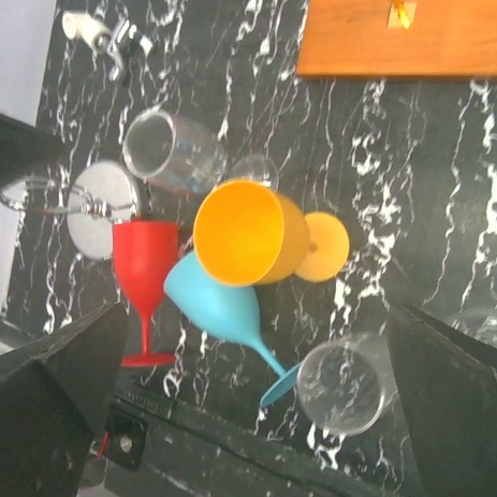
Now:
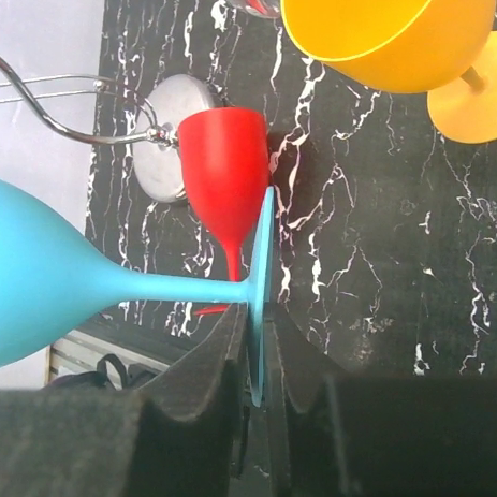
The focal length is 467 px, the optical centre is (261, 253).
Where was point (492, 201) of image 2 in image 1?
[313, 318]
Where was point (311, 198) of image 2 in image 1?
hidden
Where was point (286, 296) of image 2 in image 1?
[181, 350]
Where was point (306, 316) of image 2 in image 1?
[194, 366]
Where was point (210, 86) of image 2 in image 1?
[138, 177]
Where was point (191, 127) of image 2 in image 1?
[122, 234]
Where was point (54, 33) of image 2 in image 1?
out of view
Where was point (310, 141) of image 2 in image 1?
hidden
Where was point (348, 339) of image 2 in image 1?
[220, 387]
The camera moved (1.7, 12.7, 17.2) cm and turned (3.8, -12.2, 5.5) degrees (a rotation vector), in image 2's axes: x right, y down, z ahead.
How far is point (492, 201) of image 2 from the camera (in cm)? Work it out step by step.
In image 1: (313, 318)
Lens distortion: small
Without the rotation = (313, 318) rotated by (-3.8, 12.2, -5.5) degrees = (427, 343)
Parallax in y = 343 - 201 = 142 px
Pixels from centre = 343 - 253 = 90 px
Depth = (focal length * move down - pixels from centre * move ahead) / parallax = (467 * 12.7 - 90 * 17.2) / 142 = (5930.9 - 1548) / 142 = 4382.9 / 142 = 30.9 cm
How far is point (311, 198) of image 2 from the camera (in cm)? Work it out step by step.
In image 1: hidden, so can't triangulate
Estimated depth ~ 40.4 cm
